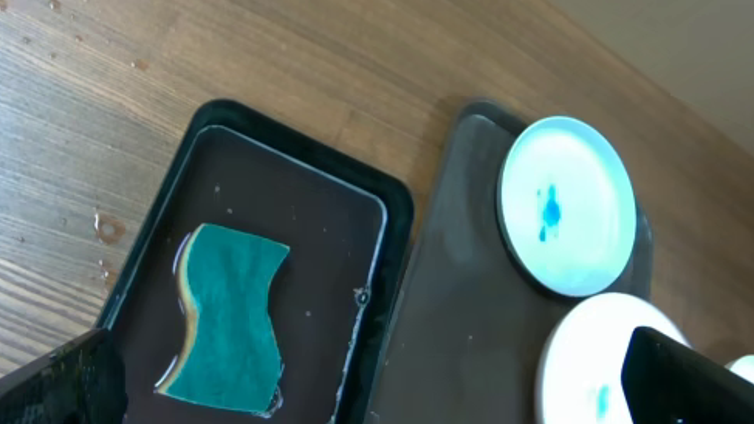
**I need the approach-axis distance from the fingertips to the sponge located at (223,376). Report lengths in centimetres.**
Looks like 16.0 centimetres.

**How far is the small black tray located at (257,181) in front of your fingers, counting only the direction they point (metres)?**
Approximately 0.281 metres.

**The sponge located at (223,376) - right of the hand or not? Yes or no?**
no

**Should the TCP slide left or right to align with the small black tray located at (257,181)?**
I'm going with left.

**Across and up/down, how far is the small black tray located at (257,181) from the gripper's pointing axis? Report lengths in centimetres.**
Go 9.1 centimetres to the left and 10.4 centimetres down.

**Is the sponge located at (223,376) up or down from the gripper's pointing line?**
In the gripper's frame, pointing straight at the sponge located at (223,376) requires the gripper to move down.

